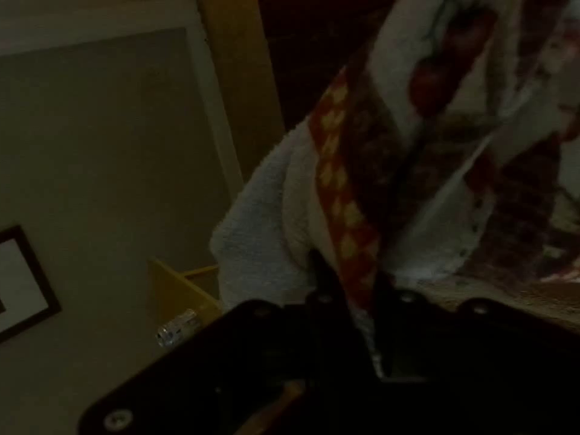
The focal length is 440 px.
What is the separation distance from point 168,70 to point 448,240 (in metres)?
1.73

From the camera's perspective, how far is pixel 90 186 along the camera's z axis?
4.960 feet

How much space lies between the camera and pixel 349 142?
14.0 cm

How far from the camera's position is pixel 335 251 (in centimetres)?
14.5

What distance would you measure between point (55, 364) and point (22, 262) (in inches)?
14.99

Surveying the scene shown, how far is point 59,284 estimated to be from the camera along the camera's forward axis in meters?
1.47

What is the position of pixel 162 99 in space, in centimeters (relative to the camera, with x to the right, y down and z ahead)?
(-49.1, -45.3, 167.6)

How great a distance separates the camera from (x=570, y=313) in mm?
334

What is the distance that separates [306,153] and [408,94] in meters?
0.04

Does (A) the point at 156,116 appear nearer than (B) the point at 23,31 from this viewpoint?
No

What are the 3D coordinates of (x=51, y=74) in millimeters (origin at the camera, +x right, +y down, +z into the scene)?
(-778, -467, 1401)

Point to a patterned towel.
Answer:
(509,200)

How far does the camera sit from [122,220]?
1603mm

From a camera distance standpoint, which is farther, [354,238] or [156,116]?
[156,116]

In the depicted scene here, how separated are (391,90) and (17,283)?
1.56m

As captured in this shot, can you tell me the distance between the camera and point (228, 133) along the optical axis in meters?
1.90

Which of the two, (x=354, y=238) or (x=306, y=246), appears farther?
(x=306, y=246)

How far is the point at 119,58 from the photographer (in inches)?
61.48
